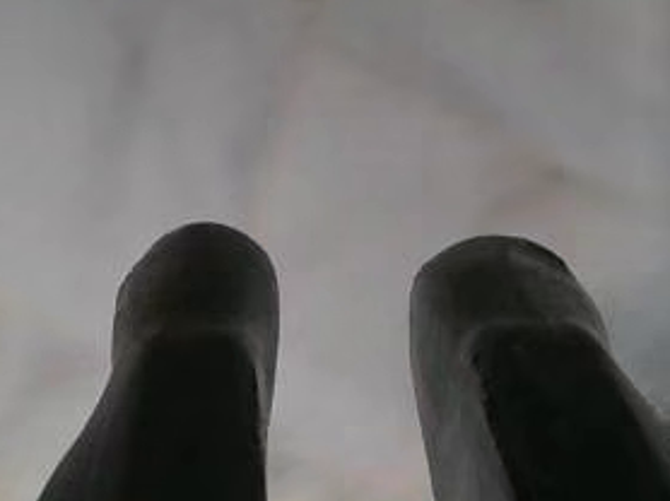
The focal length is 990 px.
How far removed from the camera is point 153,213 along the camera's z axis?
0.637 metres

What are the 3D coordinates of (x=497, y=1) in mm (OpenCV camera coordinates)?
(100, -155, 611)

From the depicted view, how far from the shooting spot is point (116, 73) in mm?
635

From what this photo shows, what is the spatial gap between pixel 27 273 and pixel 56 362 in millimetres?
63

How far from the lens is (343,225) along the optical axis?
627mm

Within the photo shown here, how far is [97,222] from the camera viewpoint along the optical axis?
2.101 feet

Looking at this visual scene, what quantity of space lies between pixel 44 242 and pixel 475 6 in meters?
0.319

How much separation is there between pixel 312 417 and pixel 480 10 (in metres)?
0.279

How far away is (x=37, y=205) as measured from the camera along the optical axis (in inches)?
25.33

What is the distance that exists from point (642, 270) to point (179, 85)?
1.032 ft

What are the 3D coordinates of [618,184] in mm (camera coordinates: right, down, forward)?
(173, -41, 612)

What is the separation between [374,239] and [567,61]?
16.2 centimetres

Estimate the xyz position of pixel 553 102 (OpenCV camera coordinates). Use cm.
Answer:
(13.3, -9.2, 61.2)

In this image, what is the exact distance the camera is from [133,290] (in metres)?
0.099

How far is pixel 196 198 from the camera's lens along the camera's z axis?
0.634 metres

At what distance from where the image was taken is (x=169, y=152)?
634 mm

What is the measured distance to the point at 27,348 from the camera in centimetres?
65.0

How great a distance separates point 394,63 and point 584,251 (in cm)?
16.6
